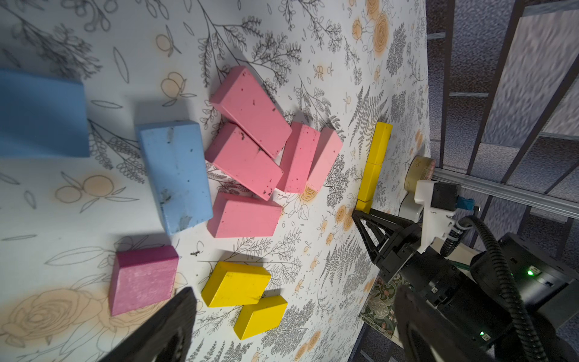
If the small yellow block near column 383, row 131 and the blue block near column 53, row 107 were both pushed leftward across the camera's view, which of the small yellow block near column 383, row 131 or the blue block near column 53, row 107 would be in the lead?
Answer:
The blue block.
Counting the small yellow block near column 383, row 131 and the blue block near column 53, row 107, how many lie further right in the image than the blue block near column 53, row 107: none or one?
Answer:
One.
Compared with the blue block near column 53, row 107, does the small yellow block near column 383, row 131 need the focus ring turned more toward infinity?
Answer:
Yes.
